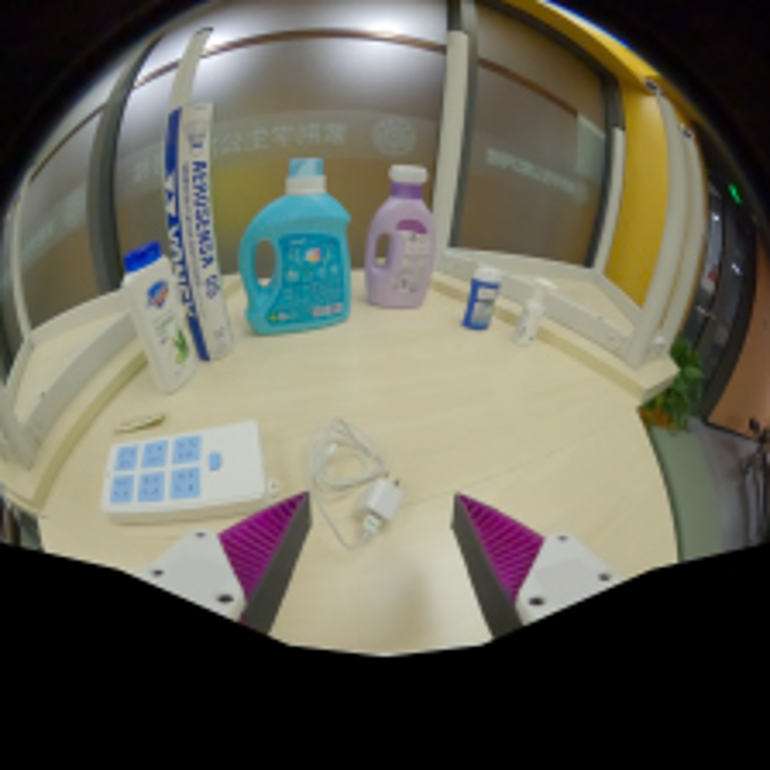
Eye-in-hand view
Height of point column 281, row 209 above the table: 8 inches.
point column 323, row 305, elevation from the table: 2 inches.
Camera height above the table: 10 inches.
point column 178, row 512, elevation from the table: 1 inch.
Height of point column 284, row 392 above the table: 0 inches.
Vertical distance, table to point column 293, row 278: 4 inches.
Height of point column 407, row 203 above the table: 8 inches.
